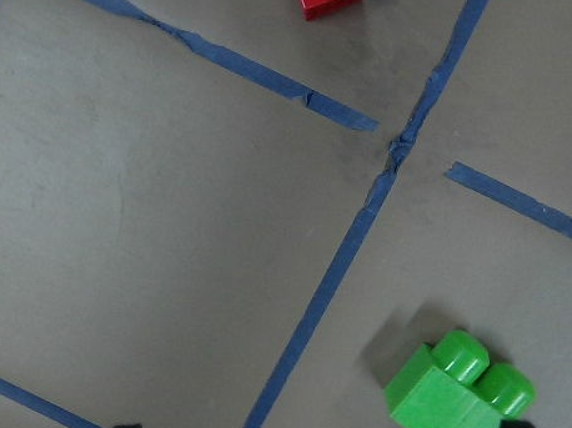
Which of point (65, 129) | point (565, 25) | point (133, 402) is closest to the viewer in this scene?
point (565, 25)

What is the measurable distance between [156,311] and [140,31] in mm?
160

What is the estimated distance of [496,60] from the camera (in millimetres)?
307

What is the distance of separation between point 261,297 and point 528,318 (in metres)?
0.153

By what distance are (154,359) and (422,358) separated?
0.520 feet

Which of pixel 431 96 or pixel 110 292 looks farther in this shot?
pixel 110 292

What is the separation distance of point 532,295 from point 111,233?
243 millimetres

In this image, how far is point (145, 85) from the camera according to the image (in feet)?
1.053

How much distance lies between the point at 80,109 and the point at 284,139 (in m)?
0.116

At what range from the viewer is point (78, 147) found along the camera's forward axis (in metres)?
0.329

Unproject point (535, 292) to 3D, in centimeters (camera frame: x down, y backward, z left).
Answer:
(4.4, -32.8, -14.0)

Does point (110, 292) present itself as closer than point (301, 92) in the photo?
No

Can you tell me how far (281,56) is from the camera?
1.029ft

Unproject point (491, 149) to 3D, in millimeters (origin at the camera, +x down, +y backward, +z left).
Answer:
(-35, -316, -110)

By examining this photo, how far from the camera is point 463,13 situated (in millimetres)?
304

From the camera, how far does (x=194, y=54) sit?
0.316 m

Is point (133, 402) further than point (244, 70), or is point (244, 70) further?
point (133, 402)

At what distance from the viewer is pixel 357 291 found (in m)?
0.335

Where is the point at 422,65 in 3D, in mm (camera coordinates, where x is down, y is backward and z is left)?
(-78, -310, -72)

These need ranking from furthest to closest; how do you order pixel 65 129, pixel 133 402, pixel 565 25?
pixel 133 402 > pixel 65 129 > pixel 565 25

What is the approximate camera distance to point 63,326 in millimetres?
349

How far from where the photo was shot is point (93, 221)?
337 mm

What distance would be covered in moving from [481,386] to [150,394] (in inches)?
7.65
